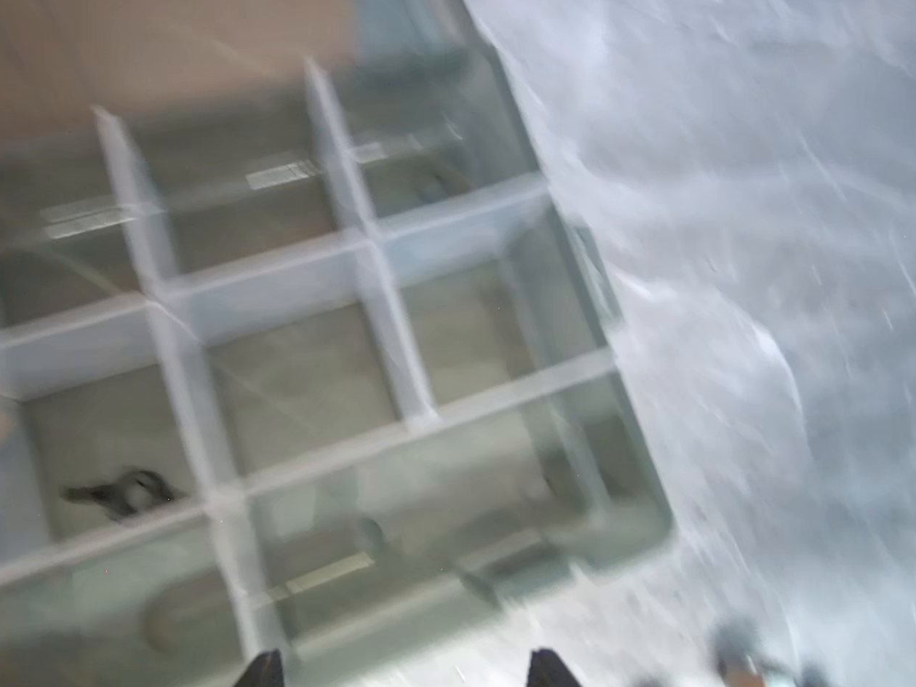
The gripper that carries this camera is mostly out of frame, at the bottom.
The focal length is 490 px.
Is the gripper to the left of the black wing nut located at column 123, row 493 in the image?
No
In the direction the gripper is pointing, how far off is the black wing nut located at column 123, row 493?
Approximately 9.8 centimetres
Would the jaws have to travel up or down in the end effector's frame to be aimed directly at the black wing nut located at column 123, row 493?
Down
